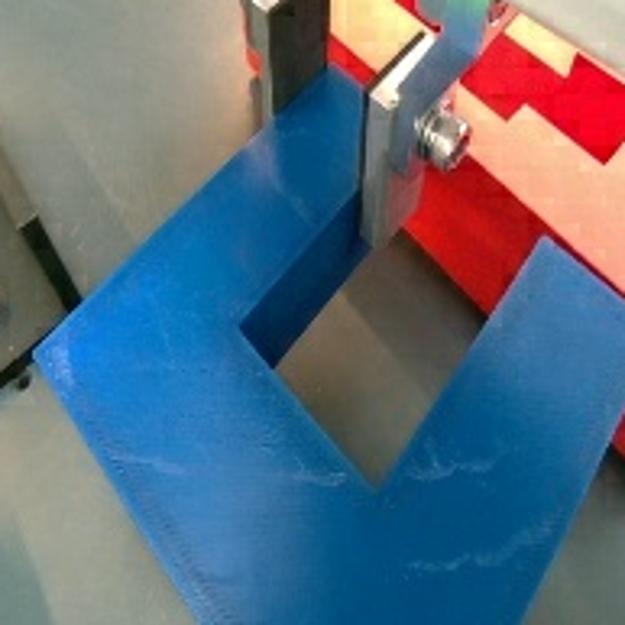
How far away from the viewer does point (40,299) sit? 20 centimeters
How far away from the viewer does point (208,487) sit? 10 centimeters
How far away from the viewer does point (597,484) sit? 18 centimeters
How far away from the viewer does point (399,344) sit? 20 centimeters
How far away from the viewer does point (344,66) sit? 20 centimeters
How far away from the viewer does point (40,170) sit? 24 centimeters
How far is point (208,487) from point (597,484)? 14 centimeters
